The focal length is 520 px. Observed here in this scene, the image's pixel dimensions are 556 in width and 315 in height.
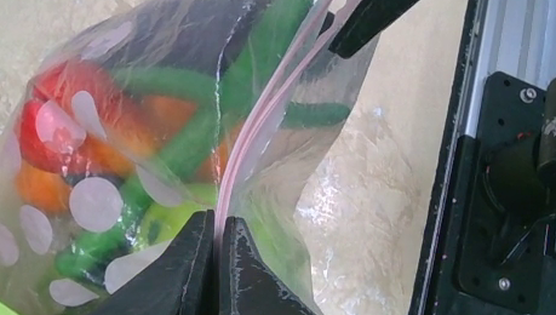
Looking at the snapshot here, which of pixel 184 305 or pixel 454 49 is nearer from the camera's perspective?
pixel 184 305

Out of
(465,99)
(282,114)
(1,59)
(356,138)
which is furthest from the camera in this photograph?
(465,99)

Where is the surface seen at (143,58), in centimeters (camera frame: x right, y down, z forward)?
(-5.3, -3.9, 20.1)

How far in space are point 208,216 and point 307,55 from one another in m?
0.052

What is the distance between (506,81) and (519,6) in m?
0.094

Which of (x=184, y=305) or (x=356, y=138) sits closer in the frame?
(x=184, y=305)

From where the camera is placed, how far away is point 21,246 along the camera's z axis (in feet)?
0.878

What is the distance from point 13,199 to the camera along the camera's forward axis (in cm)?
26.1

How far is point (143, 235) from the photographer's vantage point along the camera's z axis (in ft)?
0.738

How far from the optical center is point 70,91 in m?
0.222

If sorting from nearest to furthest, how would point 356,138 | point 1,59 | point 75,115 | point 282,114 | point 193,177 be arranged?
point 282,114
point 193,177
point 75,115
point 1,59
point 356,138

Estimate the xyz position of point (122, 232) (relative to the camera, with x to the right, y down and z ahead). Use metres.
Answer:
(-0.069, 0.033, 0.228)

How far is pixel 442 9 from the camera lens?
495mm

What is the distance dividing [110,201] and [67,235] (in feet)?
0.121

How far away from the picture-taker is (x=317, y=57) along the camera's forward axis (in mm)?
149

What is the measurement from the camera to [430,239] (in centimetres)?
42.3

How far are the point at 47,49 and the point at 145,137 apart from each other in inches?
9.04

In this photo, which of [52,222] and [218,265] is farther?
[52,222]

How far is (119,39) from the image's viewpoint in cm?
21.7

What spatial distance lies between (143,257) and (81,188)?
4.2 centimetres

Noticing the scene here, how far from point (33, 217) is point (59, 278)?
0.109 feet

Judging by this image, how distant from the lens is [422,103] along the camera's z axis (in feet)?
1.504

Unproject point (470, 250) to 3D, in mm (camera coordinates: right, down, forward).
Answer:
(149, 72, 418)
